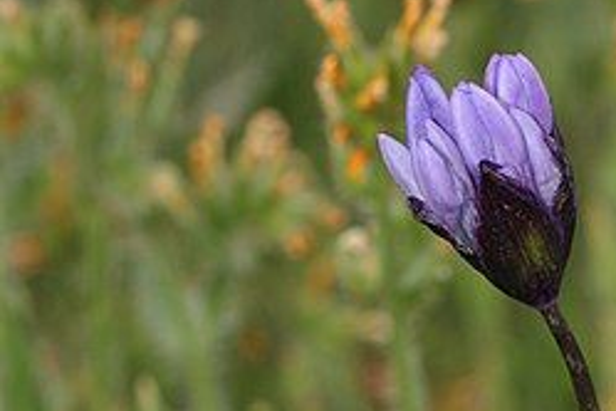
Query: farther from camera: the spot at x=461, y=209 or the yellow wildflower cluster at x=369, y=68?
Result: Farther: the yellow wildflower cluster at x=369, y=68
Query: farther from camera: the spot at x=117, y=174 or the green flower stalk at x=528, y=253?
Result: Farther: the spot at x=117, y=174
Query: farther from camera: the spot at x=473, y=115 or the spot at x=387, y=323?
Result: Farther: the spot at x=387, y=323
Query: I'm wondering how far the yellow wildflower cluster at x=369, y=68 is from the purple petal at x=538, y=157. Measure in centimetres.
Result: It comes to 10.6 cm.
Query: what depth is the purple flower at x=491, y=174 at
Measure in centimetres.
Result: Around 31.0 cm.
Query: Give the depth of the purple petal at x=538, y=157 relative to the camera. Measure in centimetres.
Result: It's roughly 31.2 cm from the lens.
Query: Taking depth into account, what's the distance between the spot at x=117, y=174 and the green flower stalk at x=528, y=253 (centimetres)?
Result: Roughly 20.1 cm.
